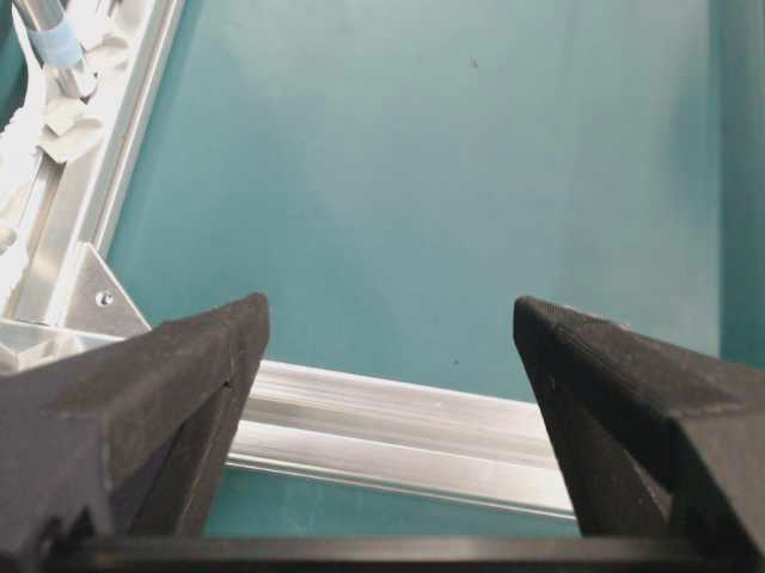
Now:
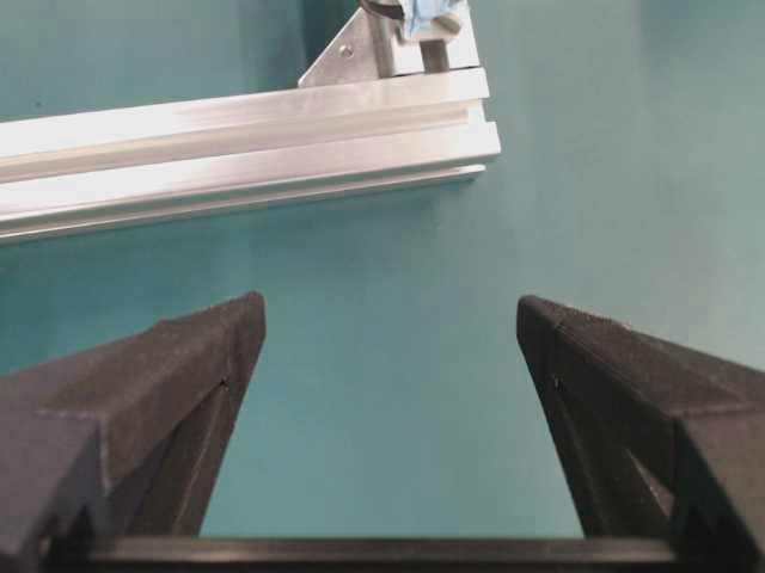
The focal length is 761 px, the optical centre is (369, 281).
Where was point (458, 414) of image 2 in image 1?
out of view
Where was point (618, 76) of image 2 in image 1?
out of view
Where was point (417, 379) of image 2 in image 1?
out of view
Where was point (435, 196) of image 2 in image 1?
out of view
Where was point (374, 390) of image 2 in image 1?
out of view
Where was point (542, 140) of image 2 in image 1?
out of view
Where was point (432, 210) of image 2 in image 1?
out of view
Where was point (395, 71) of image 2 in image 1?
out of view
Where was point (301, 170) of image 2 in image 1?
hidden
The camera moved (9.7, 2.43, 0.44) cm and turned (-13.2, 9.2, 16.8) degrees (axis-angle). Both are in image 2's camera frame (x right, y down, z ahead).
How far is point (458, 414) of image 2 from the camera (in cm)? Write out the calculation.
Same point in image 1: out of view, so can't triangulate
Depth by eye ≈ 26.0 cm
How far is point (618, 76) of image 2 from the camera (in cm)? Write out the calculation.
Same point in image 1: out of view, so can't triangulate
Depth by eye ≈ 28.8 cm
